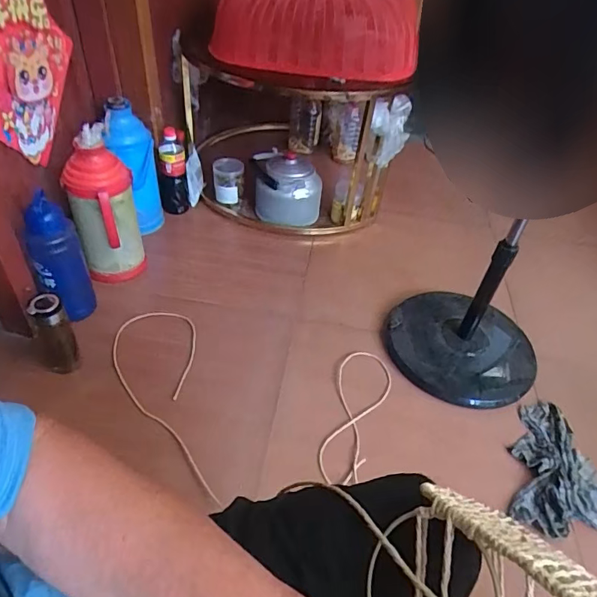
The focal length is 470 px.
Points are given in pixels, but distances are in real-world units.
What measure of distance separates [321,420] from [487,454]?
341mm

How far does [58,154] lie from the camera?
3.687ft

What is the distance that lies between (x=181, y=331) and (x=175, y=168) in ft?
1.597

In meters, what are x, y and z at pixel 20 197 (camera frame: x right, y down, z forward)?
(-0.562, -0.204, 0.944)

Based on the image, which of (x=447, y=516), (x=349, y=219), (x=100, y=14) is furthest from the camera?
(x=349, y=219)

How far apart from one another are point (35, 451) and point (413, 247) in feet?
4.264

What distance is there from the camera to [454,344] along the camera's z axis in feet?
3.740

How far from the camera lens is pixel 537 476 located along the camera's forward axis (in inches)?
36.66

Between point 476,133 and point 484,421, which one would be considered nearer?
point 484,421

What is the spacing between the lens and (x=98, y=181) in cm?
102.0

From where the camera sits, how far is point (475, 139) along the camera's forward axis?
1400 millimetres

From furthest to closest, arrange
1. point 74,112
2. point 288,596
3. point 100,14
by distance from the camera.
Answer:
point 74,112, point 100,14, point 288,596

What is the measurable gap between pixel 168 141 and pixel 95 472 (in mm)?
1094

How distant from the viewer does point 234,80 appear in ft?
3.593

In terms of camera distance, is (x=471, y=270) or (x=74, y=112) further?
(x=471, y=270)

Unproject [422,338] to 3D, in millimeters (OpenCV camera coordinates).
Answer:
(308, 99, 1163)

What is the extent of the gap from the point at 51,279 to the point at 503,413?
1029 millimetres

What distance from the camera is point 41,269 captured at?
0.983m

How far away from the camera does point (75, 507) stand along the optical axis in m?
0.294

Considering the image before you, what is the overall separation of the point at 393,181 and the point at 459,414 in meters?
0.796

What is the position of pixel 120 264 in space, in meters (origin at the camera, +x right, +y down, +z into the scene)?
(-0.449, -0.087, 1.181)

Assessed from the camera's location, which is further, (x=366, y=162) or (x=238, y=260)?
(x=366, y=162)

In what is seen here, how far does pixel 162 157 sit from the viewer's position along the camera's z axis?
49.84 inches
